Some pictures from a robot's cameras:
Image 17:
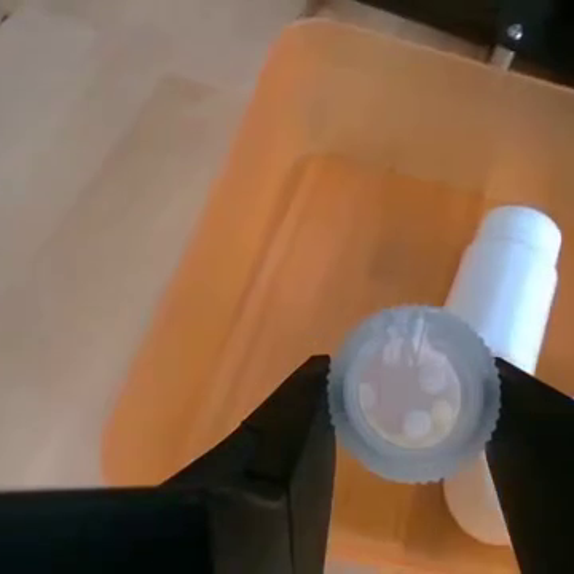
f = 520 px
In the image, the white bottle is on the right.
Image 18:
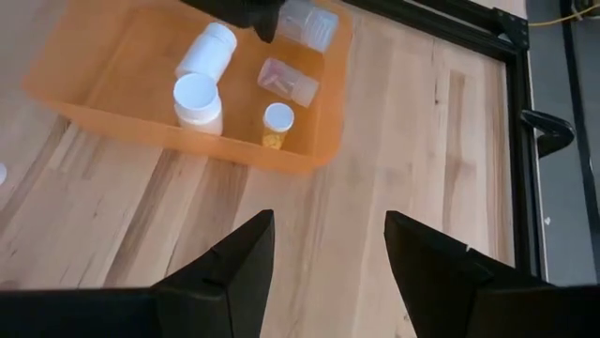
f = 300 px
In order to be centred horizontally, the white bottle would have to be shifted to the right.
